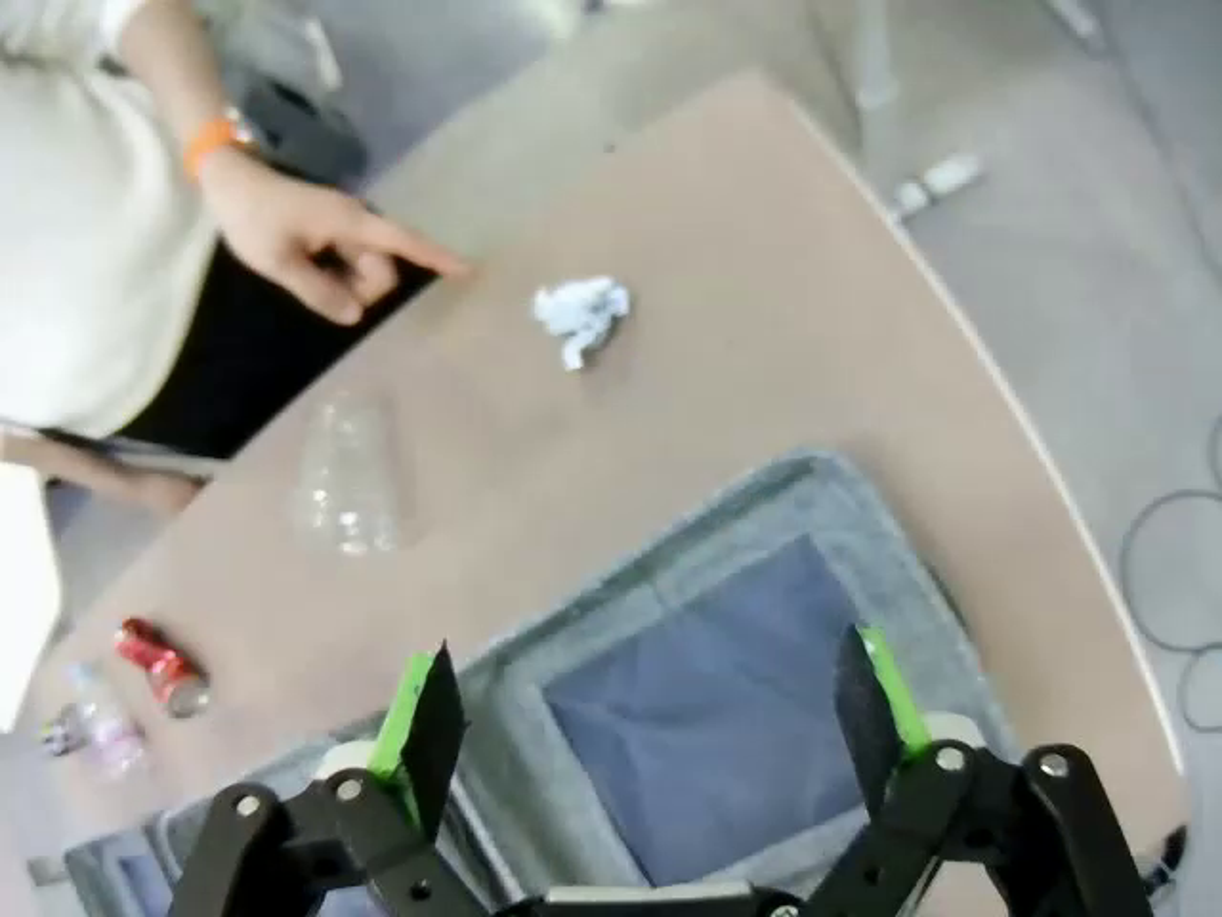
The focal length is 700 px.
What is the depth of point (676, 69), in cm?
140.8
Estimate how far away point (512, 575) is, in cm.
47.4
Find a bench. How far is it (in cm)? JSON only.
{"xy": [766, 268], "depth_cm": 43.0}
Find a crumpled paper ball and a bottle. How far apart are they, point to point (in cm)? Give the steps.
Crumpled paper ball: at (581, 319), depth ≈ 44.6 cm
Bottle: at (88, 730), depth ≈ 60.9 cm
Gap across the image ≈ 70.2 cm
Depth gap = 60.9 - 44.6 = 16.3 cm
Total distance = sqrt(gap across the image^2 + depth gap^2) = sqrt(70.2^2 + 16.3^2) = 72.1 cm
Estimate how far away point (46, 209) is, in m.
0.394
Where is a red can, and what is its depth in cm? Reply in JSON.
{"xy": [155, 663], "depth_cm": 57.3}
